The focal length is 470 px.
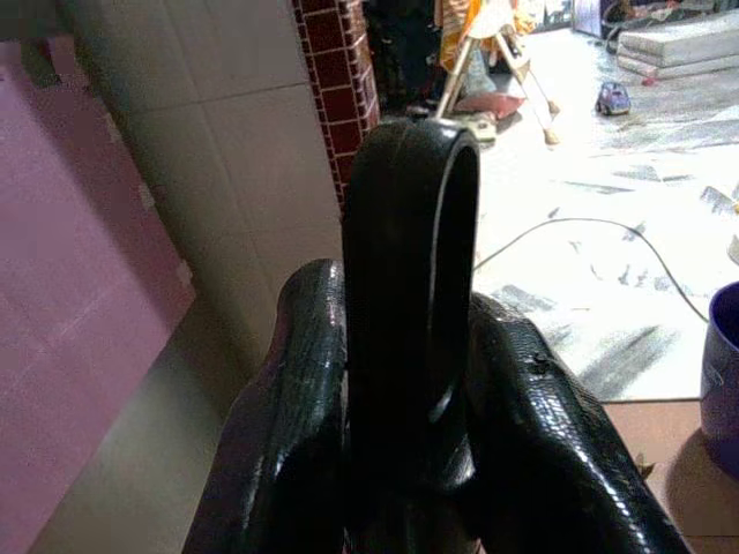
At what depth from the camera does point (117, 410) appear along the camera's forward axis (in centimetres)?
59.7

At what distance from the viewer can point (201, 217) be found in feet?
2.752

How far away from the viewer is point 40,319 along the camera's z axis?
51.8cm

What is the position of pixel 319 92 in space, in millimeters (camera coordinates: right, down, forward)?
(-78, -262, 676)

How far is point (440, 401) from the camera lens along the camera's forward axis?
0.067 metres

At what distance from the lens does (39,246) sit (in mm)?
535

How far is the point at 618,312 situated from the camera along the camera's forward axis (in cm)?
123.0

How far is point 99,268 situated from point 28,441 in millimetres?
231

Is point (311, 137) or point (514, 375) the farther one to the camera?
point (311, 137)

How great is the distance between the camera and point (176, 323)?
2.508 feet

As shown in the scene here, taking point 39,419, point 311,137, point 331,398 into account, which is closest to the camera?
point 331,398

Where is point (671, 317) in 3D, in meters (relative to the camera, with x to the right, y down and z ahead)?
(0.743, 0.105, 1.177)

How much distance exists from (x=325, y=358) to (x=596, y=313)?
132.0 centimetres

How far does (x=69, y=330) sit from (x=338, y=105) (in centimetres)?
45.5

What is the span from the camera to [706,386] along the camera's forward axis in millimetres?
831

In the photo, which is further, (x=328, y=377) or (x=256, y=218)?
(x=256, y=218)

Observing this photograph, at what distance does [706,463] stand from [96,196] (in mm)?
1124

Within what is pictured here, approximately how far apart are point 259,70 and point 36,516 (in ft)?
1.942

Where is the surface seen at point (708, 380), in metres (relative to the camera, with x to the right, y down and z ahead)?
(0.578, 0.180, 0.814)

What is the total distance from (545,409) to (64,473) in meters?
0.600

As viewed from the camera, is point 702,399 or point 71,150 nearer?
point 71,150

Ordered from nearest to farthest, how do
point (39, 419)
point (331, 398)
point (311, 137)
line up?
point (331, 398) → point (39, 419) → point (311, 137)

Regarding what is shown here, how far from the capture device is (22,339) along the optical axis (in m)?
0.491
